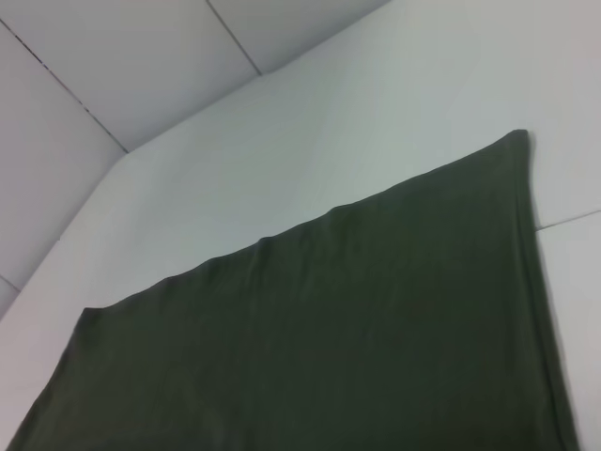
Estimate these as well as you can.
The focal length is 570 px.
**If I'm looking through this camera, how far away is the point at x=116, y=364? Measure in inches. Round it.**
22 in

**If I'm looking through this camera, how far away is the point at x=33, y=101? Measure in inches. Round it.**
42 in

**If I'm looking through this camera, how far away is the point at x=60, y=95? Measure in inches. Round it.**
44 in

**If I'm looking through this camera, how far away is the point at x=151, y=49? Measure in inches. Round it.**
40 in

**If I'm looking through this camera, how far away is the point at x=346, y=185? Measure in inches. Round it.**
21 in

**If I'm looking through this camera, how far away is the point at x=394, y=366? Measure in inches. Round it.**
13 in

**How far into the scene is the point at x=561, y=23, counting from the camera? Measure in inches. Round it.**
20 in

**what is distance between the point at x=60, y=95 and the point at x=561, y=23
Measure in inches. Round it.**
36 in

